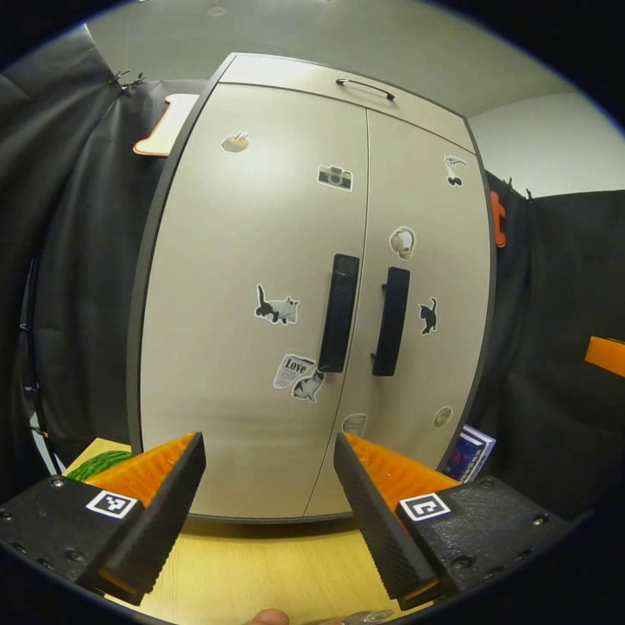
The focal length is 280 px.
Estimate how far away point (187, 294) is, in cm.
29.5
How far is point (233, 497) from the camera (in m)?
0.324
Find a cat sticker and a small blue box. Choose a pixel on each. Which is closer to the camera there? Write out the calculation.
Cat sticker: pixel (278, 307), depth ≈ 30.6 cm
Small blue box: pixel (469, 452), depth ≈ 37.7 cm
Depths: 30.6 < 37.7
Answer: cat sticker
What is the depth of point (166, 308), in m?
0.294
